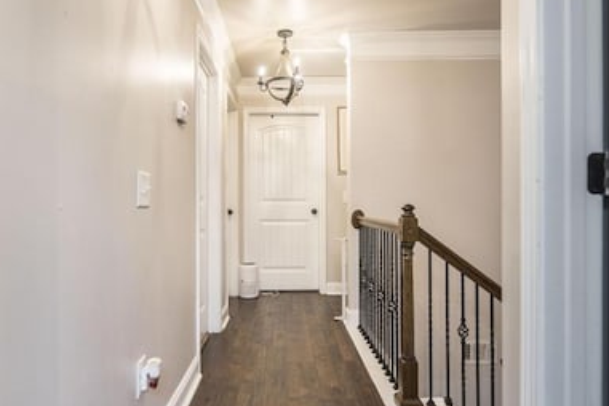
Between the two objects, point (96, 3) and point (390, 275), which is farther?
point (390, 275)

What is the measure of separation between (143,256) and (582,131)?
1419mm

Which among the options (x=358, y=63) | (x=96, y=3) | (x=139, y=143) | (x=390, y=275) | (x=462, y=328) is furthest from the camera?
(x=358, y=63)

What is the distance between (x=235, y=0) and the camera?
3093 mm

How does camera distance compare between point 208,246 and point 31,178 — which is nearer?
point 31,178

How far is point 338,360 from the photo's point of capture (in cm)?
294

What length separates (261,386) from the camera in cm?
251

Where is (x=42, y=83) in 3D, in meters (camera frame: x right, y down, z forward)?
(-0.58, -0.26, 0.93)

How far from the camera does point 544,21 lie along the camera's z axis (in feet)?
3.10

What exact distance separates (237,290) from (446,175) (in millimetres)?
2522

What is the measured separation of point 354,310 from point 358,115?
1670 millimetres

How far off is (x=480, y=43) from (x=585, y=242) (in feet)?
11.0

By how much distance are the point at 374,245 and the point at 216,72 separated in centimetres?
181

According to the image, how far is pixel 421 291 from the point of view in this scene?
3.81 metres

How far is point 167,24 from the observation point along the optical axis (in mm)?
1966

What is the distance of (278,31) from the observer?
364 centimetres

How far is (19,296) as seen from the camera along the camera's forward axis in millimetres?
861

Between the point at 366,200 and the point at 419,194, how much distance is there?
1.50 ft

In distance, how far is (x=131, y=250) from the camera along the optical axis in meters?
1.52

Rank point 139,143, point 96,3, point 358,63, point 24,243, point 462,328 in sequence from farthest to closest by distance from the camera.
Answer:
point 358,63 > point 462,328 > point 139,143 > point 96,3 > point 24,243

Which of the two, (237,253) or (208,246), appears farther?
(237,253)

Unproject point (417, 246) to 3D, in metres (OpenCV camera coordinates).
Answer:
(0.92, 0.36, 3.69)

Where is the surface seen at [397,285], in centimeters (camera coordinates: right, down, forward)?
(56, 50, 275)
